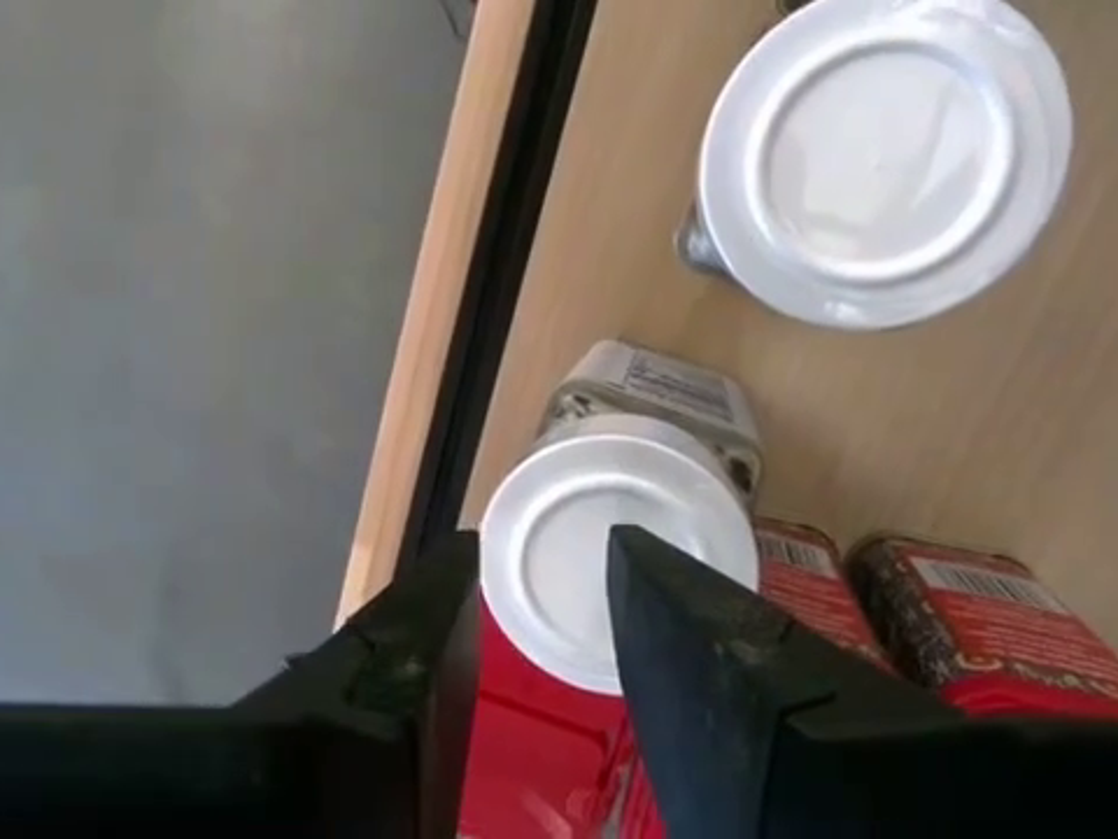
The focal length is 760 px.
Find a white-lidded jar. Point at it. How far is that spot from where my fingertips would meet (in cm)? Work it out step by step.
Where the fingertips would meet: pixel (545, 558), depth ≈ 11.0 cm
White-lidded jar: pixel (886, 152), depth ≈ 9.0 cm
Forward = object depth - fingertip depth = 9.0 - 11.0 = -2.0 cm
Right of the fingertips ≈ 4.0 cm
Down from the fingertips ≈ -5.2 cm
Distance = sqrt(forward^2 + right^2 + down^2) = sqrt((-2.0)^2 + 4.0^2 + (-5.2)^2) = 6.9 cm
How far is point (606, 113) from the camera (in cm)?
19.6
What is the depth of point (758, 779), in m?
0.064
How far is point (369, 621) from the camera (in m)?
0.074
